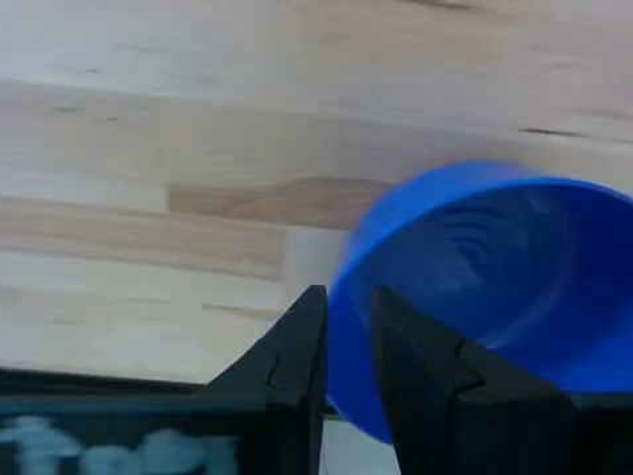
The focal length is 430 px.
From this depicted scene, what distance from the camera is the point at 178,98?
142mm

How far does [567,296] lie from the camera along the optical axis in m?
0.170

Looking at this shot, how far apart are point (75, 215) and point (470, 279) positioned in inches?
6.28

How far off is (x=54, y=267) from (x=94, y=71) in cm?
8.8

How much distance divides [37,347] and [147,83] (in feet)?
0.483

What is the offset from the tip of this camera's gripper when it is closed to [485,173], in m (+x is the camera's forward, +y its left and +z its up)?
(0.028, -0.044, 0.038)

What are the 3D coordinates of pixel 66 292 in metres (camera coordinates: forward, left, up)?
(0.188, 0.110, -0.024)

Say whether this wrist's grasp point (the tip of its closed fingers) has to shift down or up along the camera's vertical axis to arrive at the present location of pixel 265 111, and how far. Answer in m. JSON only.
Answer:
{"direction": "up", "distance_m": 0.061}

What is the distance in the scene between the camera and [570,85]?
139mm

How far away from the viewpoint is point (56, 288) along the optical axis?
0.187 meters

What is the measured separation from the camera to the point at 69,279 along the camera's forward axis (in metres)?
0.184

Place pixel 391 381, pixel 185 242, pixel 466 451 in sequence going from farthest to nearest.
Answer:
1. pixel 185 242
2. pixel 391 381
3. pixel 466 451

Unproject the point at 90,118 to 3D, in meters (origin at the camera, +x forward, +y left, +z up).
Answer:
(0.146, 0.078, 0.041)

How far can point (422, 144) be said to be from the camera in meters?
0.151

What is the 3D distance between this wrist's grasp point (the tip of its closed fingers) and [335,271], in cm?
7.2

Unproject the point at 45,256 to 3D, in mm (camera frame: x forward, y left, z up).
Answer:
(178, 113, -8)

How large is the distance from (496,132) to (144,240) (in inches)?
5.49

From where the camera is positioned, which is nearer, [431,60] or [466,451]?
[466,451]

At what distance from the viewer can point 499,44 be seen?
0.133 metres

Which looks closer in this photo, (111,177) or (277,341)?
(277,341)

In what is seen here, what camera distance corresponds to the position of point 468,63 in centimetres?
13.6

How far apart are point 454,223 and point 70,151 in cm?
14.3

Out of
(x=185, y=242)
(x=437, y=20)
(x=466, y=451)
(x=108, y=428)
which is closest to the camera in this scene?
(x=108, y=428)

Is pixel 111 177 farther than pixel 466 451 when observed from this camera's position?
Yes

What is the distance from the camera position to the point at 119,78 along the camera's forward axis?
0.456ft

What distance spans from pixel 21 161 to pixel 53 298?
0.216ft

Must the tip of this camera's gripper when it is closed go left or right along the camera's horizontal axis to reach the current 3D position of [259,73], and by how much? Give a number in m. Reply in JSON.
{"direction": "left", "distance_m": 0.029}
